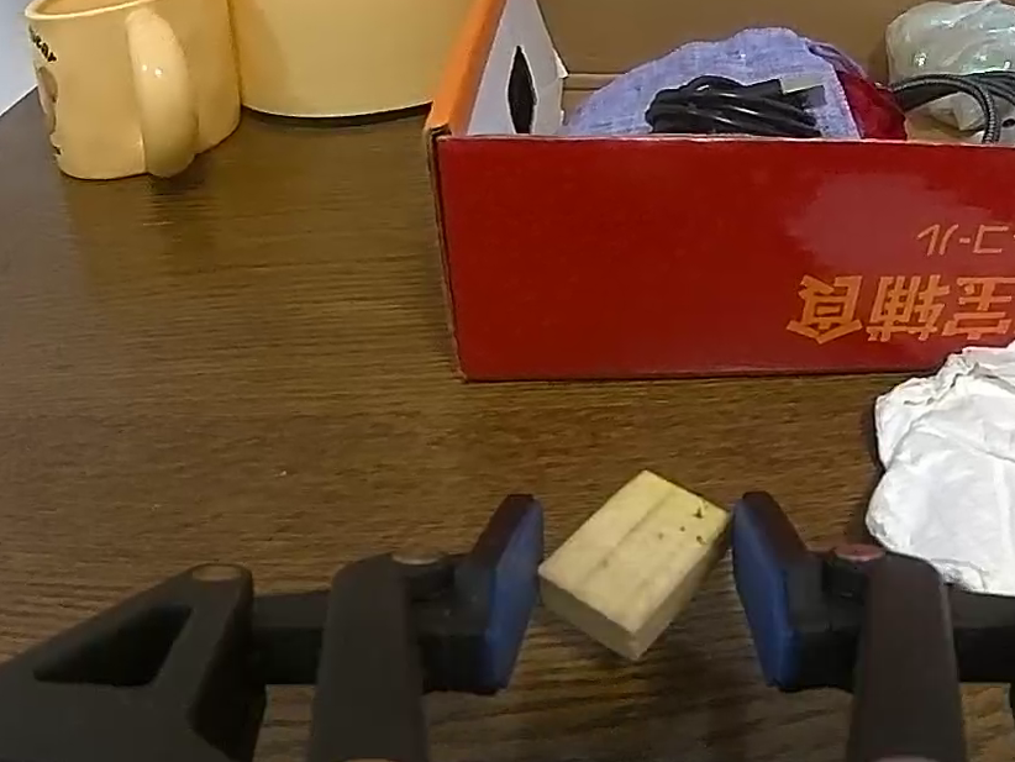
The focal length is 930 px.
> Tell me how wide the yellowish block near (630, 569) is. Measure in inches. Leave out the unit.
0.9
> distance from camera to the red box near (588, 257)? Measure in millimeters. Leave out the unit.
223
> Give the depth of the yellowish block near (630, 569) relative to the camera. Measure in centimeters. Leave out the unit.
15.1
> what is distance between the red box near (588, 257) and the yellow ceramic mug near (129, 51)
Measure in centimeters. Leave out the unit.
23.7
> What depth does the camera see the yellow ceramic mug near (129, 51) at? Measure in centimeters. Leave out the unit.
32.5
